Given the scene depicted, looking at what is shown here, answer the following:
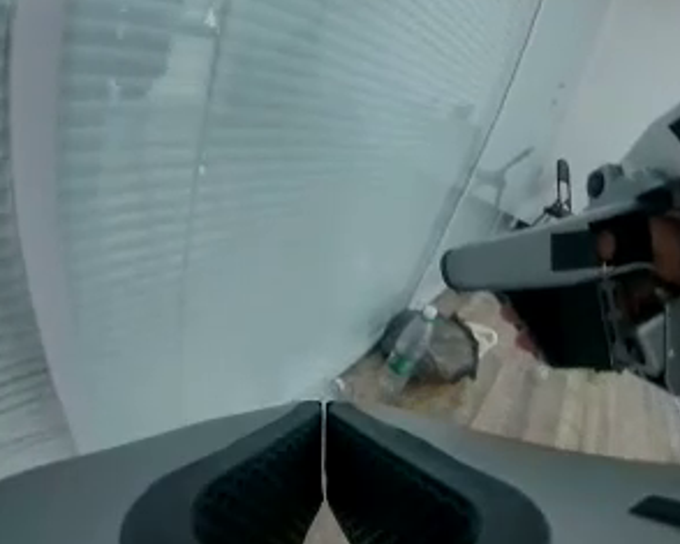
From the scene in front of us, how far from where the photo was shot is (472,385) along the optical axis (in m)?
1.21

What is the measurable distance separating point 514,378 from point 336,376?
75.2cm

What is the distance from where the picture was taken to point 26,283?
23.9cm

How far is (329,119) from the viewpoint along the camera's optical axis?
44.0 cm

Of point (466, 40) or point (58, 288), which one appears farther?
point (466, 40)

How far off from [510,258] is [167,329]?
42.1cm

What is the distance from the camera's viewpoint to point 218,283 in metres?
0.46

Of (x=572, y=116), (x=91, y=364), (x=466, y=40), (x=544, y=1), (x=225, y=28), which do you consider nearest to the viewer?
(x=225, y=28)

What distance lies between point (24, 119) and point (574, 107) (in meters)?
3.36

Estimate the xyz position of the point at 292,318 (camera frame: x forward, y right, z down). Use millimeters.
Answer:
(685, -93, 92)

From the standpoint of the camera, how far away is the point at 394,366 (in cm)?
103.7

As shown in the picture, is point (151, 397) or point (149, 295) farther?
point (151, 397)

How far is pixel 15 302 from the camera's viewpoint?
0.24m

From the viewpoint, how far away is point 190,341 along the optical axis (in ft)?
1.60

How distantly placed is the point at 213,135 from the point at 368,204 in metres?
0.39

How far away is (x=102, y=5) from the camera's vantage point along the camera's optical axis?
6.84 inches

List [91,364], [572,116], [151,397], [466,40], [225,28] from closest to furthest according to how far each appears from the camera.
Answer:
[225,28], [91,364], [151,397], [466,40], [572,116]

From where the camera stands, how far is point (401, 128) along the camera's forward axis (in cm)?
59.1

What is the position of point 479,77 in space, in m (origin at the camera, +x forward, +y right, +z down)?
(0.724, 0.339, -0.454)

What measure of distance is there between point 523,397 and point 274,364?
3.312ft

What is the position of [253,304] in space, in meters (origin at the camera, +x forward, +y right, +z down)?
(0.556, -0.140, 0.054)

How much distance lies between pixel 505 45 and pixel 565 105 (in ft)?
6.58

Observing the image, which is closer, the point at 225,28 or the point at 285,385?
the point at 225,28
